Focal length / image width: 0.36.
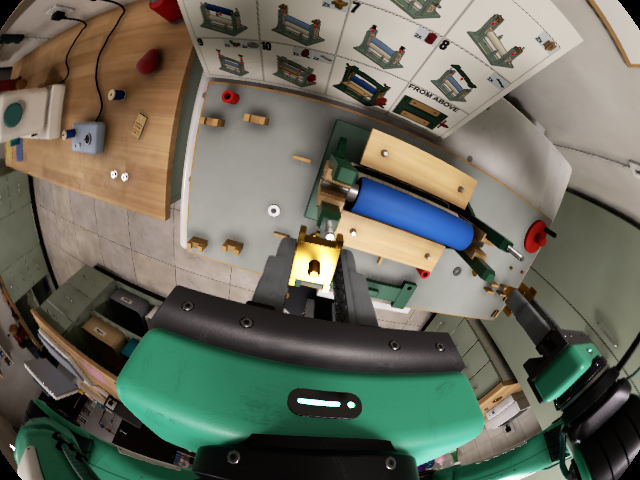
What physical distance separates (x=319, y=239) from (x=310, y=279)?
1.14 inches

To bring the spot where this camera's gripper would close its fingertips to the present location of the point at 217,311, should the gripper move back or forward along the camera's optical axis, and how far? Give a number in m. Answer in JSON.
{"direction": "back", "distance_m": 0.097}

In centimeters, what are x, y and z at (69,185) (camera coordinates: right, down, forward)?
(-88.4, -19.2, 44.8)

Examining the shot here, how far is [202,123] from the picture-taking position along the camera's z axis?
0.298m

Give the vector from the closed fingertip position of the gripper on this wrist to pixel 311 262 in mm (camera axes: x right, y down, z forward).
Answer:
(-2, 4, -15)

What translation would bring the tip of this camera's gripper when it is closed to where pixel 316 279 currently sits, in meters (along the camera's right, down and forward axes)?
(0.001, 0.017, -0.005)

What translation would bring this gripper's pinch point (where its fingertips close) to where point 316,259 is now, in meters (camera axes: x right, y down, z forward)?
(0.001, 0.002, -0.012)

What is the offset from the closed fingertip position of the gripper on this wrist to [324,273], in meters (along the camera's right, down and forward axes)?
(0.006, 0.012, -0.007)

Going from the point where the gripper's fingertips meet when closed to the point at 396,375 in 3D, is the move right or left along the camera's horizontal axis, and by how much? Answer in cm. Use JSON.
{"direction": "right", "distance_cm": 2.7}

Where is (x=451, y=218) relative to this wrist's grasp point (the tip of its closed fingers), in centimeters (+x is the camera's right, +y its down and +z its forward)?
(17.5, -3.9, 10.2)

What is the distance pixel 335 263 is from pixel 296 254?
0.027m

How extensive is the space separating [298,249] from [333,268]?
0.089ft

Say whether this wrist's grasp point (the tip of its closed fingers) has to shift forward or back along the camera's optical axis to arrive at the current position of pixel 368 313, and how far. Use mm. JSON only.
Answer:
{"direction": "back", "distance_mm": 61}

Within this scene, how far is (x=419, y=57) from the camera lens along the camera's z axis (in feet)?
0.618

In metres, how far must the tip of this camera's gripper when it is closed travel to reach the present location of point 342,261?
0.026

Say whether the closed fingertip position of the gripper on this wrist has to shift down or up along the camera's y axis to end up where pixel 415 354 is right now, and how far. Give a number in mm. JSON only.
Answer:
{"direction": "down", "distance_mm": 29}

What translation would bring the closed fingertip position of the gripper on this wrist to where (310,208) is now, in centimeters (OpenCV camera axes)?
(-1.2, -6.3, 21.2)

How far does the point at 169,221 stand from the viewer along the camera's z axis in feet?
4.347

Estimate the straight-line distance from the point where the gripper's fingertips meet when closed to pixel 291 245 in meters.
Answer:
0.024

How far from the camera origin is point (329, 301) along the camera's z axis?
3.991ft
